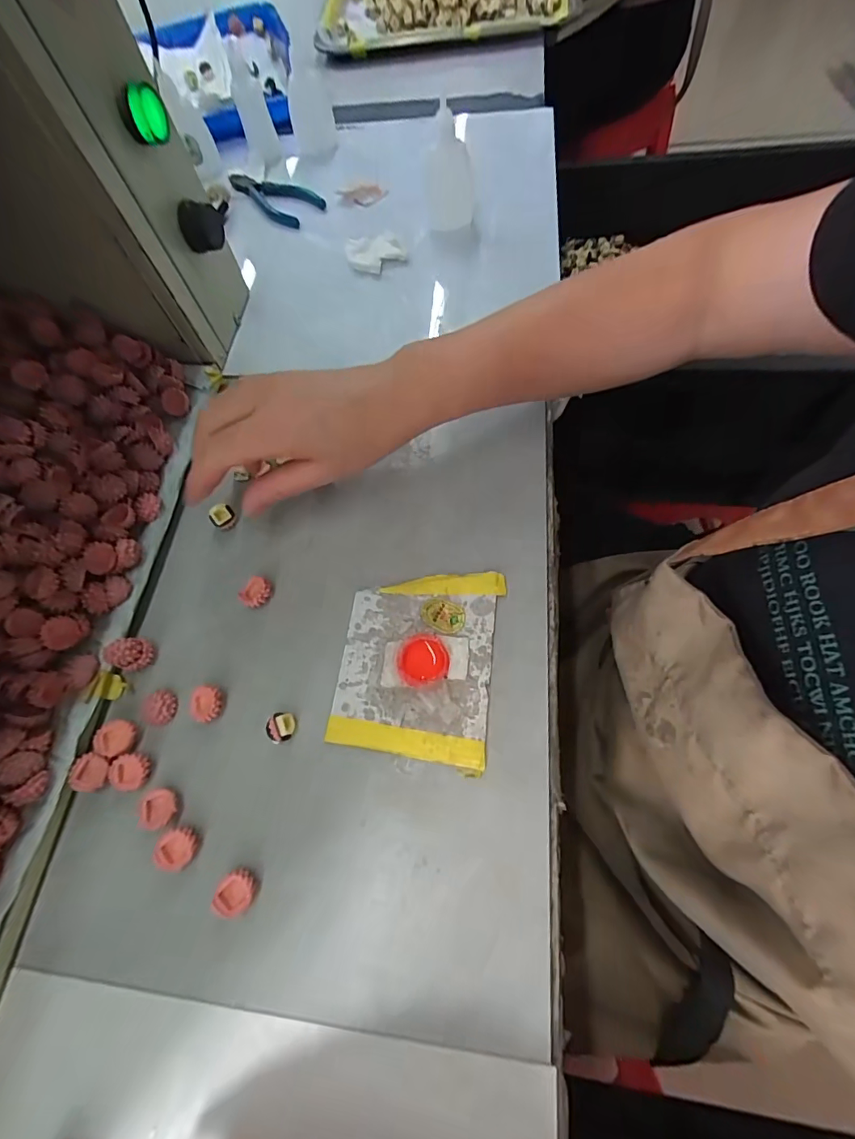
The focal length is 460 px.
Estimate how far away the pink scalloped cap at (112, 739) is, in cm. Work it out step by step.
Edge pixels: (92, 740), (137, 740)
Actual span across the line of sight ≈ 2.6 cm
Span in pixels = 137 - 92 = 45 px
Distance = focal length · actual span / span in pixels = 460 · 2.6 / 45 = 26.6 cm
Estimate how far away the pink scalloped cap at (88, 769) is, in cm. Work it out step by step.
Edge pixels: (91, 751), (91, 793)
Actual span across the line of sight ≈ 2.4 cm
Span in pixels = 793 - 751 = 42 px
Distance = focal length · actual span / span in pixels = 460 · 2.4 / 42 = 26.3 cm
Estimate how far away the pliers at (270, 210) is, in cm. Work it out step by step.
Edge pixels: (228, 179), (326, 206)
Actual span across the line of sight ≈ 10.8 cm
Span in pixels = √((326 - 228)² + (206 - 179)²) = 102 px
Distance = focal length · actual span / span in pixels = 460 · 10.8 / 102 = 48.7 cm
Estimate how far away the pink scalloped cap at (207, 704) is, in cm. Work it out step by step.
Edge pixels: (207, 684), (207, 723)
Actual span across the line of sight ≈ 2.3 cm
Span in pixels = 723 - 684 = 39 px
Distance = focal length · actual span / span in pixels = 460 · 2.3 / 39 = 27.1 cm
